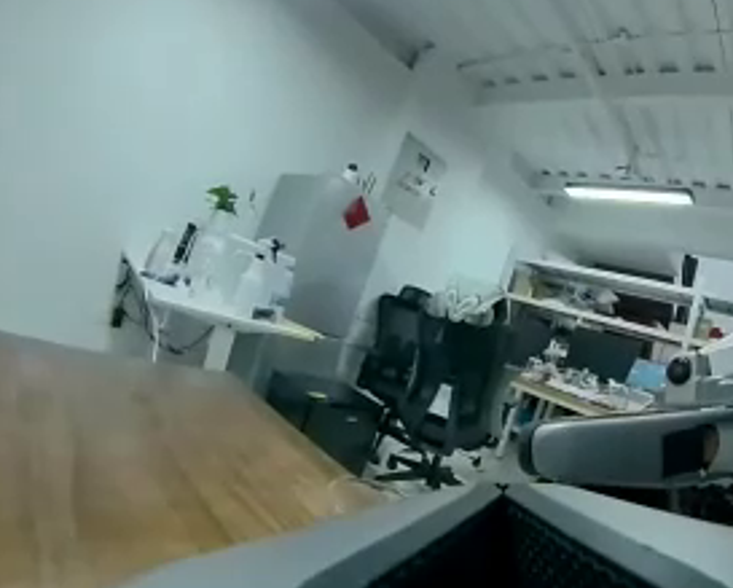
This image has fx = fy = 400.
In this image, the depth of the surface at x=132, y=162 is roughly 209 cm.
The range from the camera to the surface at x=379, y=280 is 305 cm.
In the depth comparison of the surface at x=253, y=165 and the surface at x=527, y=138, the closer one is the surface at x=253, y=165.
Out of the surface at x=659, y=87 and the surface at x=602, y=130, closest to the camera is the surface at x=659, y=87.
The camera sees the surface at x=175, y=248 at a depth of 225 cm.
